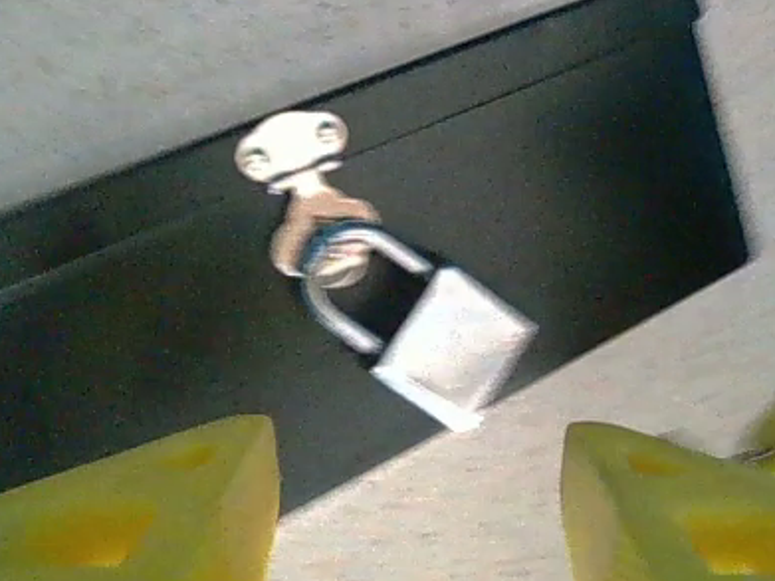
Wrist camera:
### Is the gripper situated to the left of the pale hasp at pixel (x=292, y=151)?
No

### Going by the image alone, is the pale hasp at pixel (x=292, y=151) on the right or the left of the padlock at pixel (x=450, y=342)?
Left

